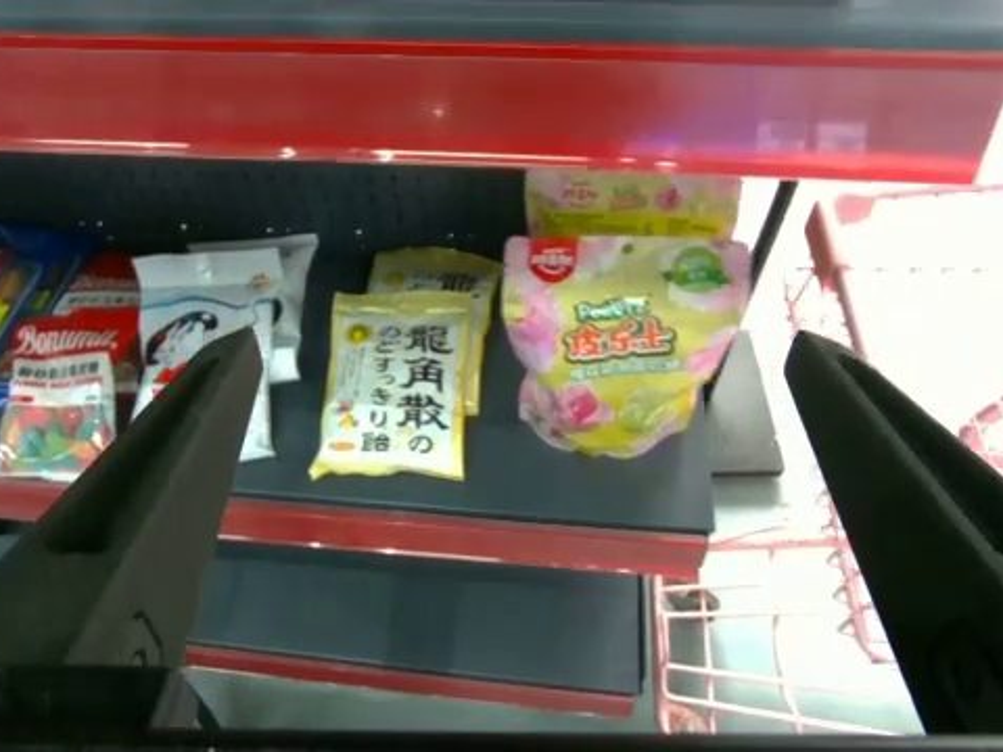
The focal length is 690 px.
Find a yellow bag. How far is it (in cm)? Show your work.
Location: (393, 410)
Edges: (326, 382), (463, 390)
Apparent size = √((463 - 326)² + (390 - 382)²) = 137 px
Actual size ≈ 12.6 cm
Depth = focal length · actual size / apparent size = 690 · 12.6 / 137 = 63.5 cm
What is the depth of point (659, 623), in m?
0.91
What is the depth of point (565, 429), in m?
0.59
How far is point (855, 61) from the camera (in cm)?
21.8
